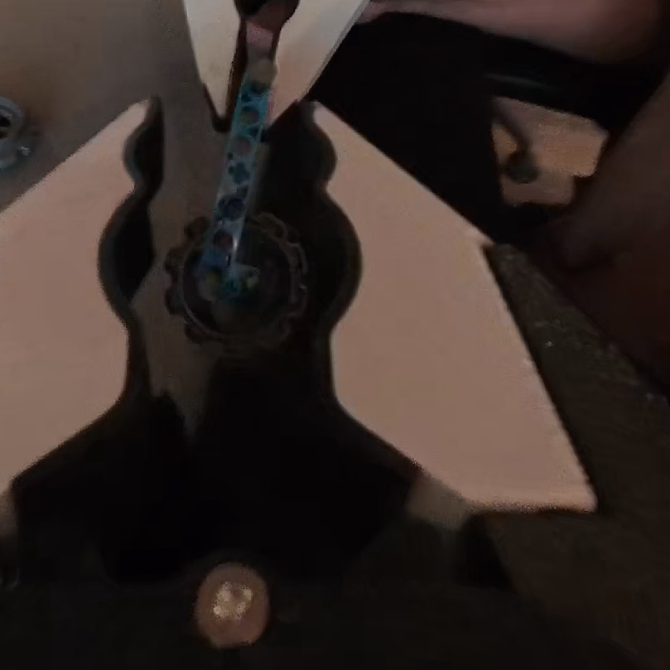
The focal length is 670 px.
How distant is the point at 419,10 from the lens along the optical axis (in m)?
0.337

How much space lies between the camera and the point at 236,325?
15.2 cm

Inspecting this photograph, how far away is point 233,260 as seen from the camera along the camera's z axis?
148 millimetres

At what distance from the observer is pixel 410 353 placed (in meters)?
0.082

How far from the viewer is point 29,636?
0.177 ft

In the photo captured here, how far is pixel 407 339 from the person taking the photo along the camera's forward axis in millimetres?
84

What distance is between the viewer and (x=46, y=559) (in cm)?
6.1

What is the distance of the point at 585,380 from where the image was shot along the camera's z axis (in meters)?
0.083
